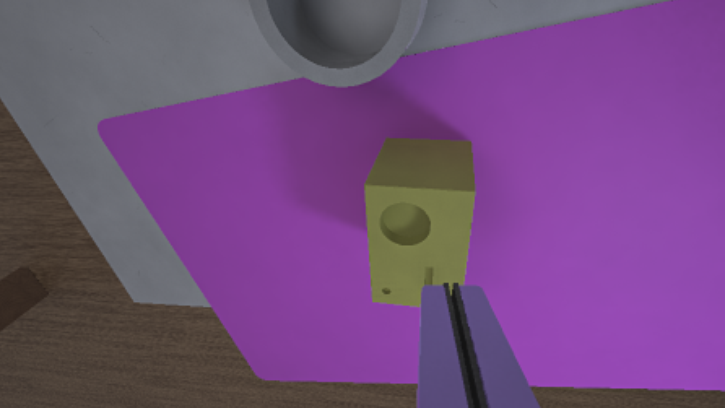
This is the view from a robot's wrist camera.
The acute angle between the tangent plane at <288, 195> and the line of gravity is 90°.
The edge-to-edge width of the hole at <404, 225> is 3.3 centimeters.
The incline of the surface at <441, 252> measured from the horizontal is 0°.
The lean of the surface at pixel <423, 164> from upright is 0°.
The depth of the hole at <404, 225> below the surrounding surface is 1.0 centimeters.
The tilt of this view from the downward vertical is 34°.
